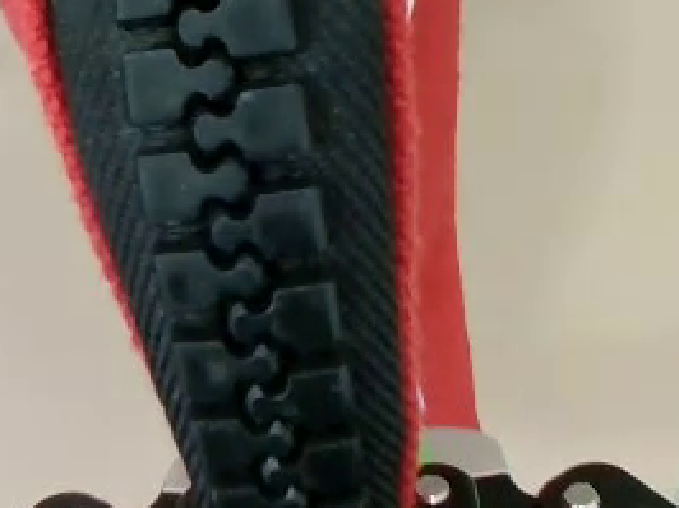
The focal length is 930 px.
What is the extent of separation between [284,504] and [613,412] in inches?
16.68

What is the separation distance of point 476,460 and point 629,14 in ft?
0.976

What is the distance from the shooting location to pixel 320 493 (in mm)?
80

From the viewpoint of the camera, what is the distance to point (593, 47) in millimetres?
377

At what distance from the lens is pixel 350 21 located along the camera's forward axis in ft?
0.211

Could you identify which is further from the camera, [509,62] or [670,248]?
[670,248]

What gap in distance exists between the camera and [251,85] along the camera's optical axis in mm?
64

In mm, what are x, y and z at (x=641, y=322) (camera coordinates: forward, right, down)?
(445, 150, 37)

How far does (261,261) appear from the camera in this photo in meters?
0.069

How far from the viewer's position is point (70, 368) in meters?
0.443

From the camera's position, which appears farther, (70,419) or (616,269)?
(70,419)

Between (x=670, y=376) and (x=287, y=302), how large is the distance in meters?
0.435

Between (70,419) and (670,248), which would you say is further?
(70,419)

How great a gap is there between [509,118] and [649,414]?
19.2 centimetres

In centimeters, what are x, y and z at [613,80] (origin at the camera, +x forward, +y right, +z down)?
(38.5, 12.0, -7.3)

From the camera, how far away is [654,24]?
0.373 meters

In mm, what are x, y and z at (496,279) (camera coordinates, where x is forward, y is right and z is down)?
(429, 73, 13)

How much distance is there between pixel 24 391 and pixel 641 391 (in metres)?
0.317

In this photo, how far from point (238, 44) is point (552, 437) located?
447mm

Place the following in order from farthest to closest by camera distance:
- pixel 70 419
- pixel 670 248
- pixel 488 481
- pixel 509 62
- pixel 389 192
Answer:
pixel 70 419 → pixel 670 248 → pixel 509 62 → pixel 488 481 → pixel 389 192

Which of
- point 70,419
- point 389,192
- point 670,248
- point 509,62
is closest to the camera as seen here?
point 389,192

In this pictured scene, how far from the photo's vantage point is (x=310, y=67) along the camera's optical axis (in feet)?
0.211

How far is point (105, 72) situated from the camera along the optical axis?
2.58 inches
